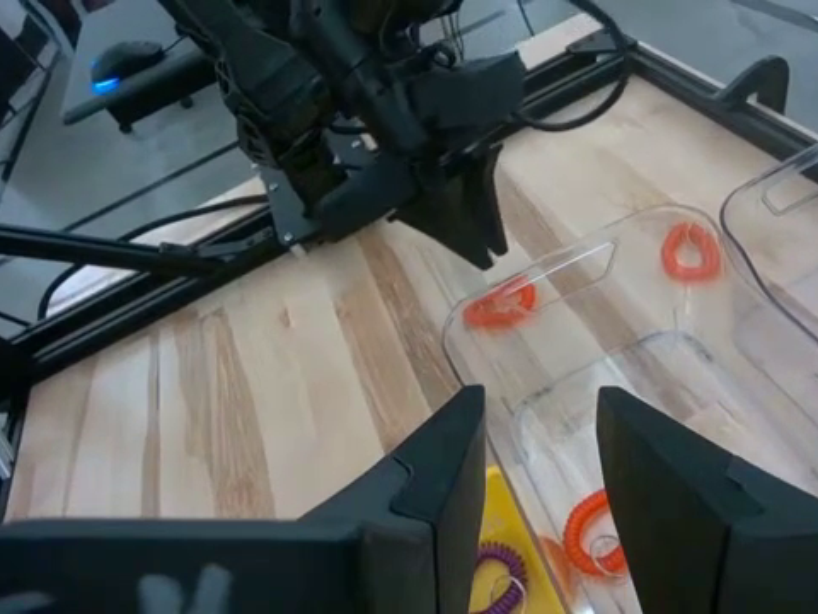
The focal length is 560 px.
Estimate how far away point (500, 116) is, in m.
0.290
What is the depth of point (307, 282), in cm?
54.1
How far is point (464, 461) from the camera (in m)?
0.074
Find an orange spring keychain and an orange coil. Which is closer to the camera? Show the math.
Orange spring keychain: pixel (689, 232), depth ≈ 44.7 cm
Orange coil: pixel (610, 563), depth ≈ 30.8 cm
Compare the depths: 30.8 < 44.7
Closer: orange coil
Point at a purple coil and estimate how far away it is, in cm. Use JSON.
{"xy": [496, 551], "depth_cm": 32.5}
